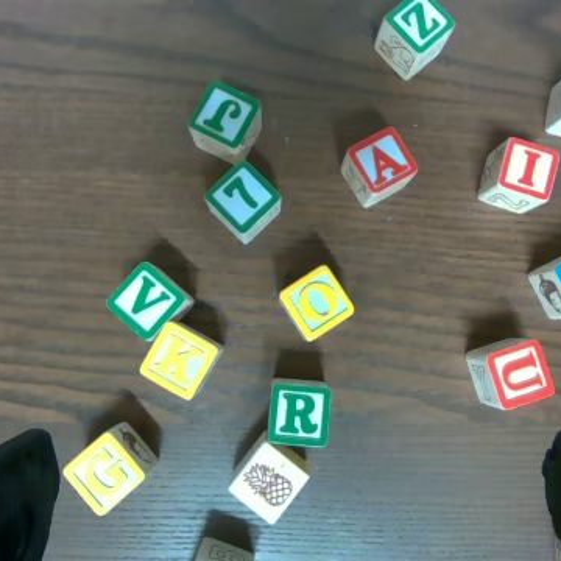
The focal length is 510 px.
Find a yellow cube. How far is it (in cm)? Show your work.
Position in the image: (315, 301)
Opposite edges: (292, 320), (340, 288)
Size in pixels = sqrt((340 - 292)**2 + (320 - 288)**2) = 58 px
Real size ~ 3.0 cm
Depth = focal length * real size / size in pixels = 510 * 3.0 / 58 = 26.4 cm
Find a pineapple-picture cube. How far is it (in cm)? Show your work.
Position in the image: (273, 469)
Opposite edges: (248, 506), (289, 451)
Size in pixels = sqrt((289 - 248)**2 + (506 - 451)**2) = 69 px
Real size ~ 3.3 cm
Depth = focal length * real size / size in pixels = 510 * 3.3 / 69 = 24.4 cm
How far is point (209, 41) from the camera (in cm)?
30.3
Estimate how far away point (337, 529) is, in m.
0.278
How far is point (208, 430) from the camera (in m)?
0.280
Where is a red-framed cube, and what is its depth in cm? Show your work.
Position in the image: (377, 165)
Opposite edges: (350, 184), (407, 149)
Size in pixels = sqrt((407 - 350)**2 + (184 - 149)**2) = 67 px
Real size ~ 3.6 cm
Depth = focal length * real size / size in pixels = 510 * 3.6 / 67 = 27.4 cm
